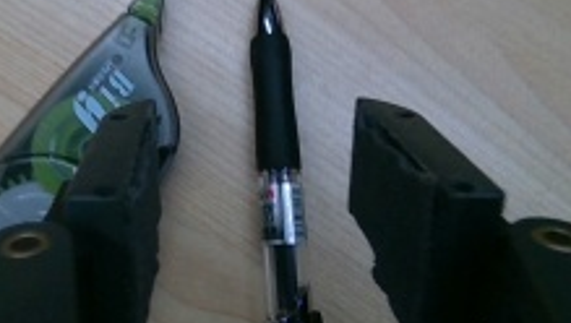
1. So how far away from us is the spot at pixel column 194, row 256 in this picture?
15.1 centimeters
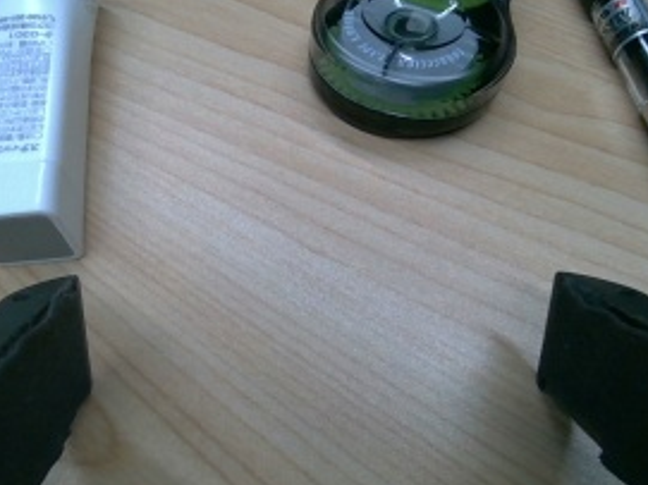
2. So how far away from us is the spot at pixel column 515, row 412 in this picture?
10.0 centimeters
